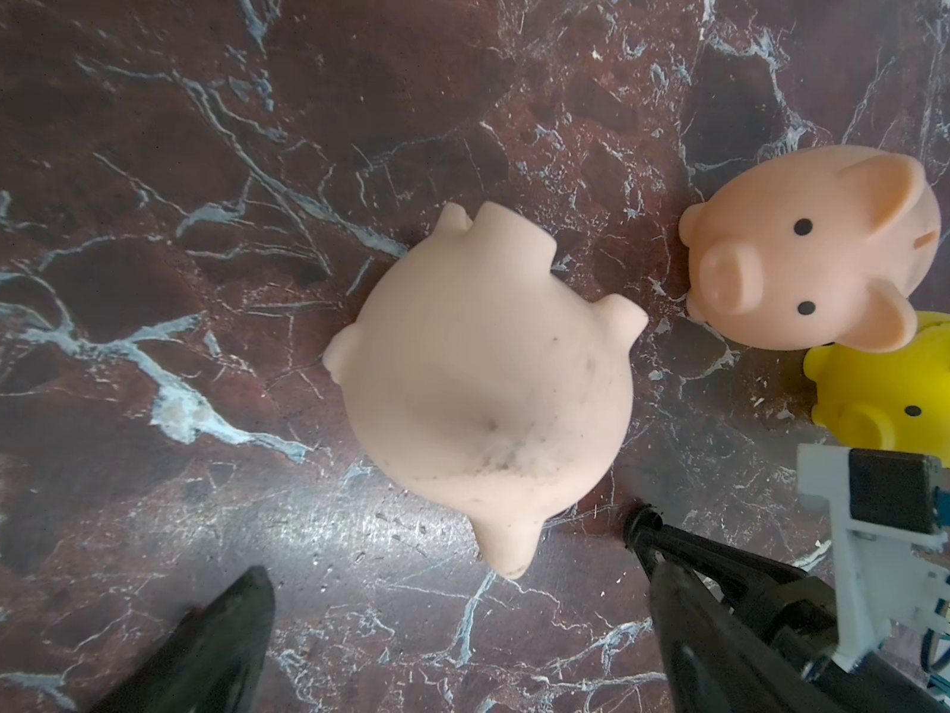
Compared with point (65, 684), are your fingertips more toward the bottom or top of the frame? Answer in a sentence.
The fingertips are closer to the top edge than point (65, 684).
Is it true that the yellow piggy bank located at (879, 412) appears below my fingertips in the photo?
No.
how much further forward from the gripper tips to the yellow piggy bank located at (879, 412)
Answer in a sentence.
To be level with the yellow piggy bank located at (879, 412), the gripper must still advance 0.173 m.
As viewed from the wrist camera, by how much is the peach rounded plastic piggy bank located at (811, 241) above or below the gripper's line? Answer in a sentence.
Seen from the wrist camera, the peach rounded plastic piggy bank located at (811, 241) sits off the gripper axis vertically, at 0.048 m up.
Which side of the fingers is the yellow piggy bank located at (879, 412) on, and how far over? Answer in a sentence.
The lateral move that lines the hand up with the yellow piggy bank located at (879, 412) is 0.298 m right.
